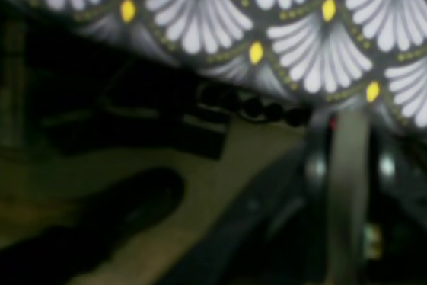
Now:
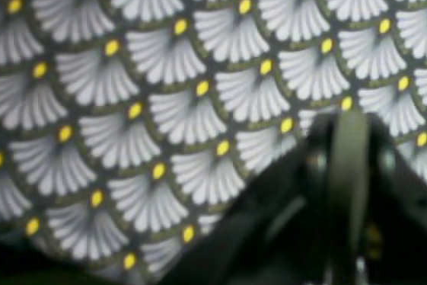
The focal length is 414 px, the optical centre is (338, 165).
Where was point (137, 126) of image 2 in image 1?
out of view
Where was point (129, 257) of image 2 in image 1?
[125, 1]
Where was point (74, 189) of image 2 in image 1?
out of view
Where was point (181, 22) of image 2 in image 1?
out of view
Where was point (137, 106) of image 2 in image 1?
out of view
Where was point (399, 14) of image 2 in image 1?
out of view
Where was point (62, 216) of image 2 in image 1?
out of view
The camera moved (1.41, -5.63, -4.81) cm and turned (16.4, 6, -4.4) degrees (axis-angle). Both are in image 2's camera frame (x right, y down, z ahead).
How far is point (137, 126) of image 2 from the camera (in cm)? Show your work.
Match in image 1: out of view, so can't triangulate
Estimated depth ≈ 17.0 cm
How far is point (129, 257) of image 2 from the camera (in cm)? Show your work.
Match in image 1: (125, 1)
Lens distortion: small
Without the rotation = (125, 1) rotated by (-16.4, -6, 4.4) degrees = (94, 105)
Parallax in y = 105 - 257 = -152 px
Pixels from centre = 105 - 165 = -60 px
Depth = (focal length · move down - pixels from centre · move ahead) / parallax = (414 · (-5.63) - (-60) · (-4.81)) / (-152) = (-2330.82 - 288.6) / (-152) = -2619.42 / (-152) = 17.2 cm
